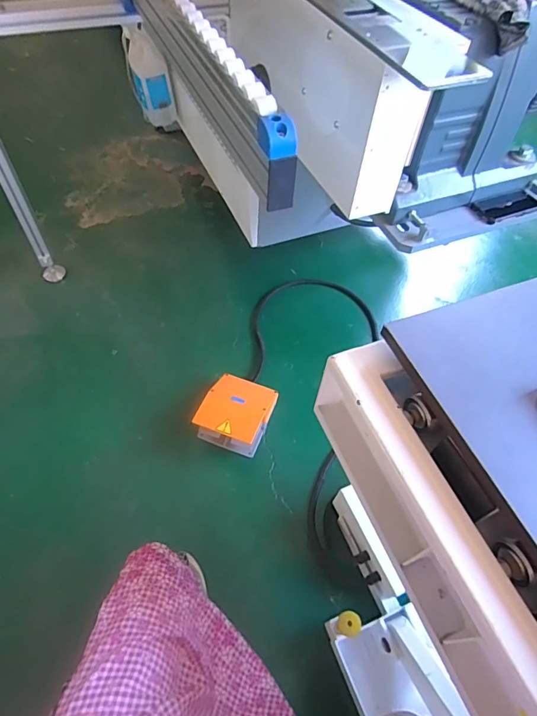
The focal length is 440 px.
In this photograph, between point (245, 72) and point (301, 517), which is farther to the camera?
point (301, 517)

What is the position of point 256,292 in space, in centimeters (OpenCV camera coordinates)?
(-4.2, -23.8, 161.5)

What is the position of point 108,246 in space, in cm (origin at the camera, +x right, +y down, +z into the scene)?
(-62.1, -43.2, 172.9)

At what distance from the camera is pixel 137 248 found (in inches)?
67.98

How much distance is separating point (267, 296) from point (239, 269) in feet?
0.548

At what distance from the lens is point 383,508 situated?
54.0 cm

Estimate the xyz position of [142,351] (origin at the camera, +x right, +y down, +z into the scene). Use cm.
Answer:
(-41.6, -2.1, 146.8)

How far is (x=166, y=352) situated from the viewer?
1473 millimetres

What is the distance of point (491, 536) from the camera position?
0.438 metres

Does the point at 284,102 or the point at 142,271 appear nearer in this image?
the point at 284,102

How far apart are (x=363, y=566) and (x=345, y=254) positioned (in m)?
1.208

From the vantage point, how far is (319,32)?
85.0 centimetres

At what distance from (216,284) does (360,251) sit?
2.068 feet

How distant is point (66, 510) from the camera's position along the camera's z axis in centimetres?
119.1

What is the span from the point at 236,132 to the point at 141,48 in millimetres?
1439

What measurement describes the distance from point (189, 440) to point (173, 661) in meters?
0.760

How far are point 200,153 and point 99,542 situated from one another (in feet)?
5.023

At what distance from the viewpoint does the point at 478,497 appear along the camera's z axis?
1.418 ft

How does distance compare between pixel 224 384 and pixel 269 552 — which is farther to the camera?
pixel 224 384

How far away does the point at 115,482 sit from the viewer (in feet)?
4.054

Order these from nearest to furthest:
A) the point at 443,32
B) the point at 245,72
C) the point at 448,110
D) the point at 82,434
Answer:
the point at 245,72 < the point at 443,32 < the point at 448,110 < the point at 82,434

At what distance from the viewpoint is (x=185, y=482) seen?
1.242 meters

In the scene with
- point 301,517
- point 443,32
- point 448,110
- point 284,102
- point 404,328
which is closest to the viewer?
point 404,328
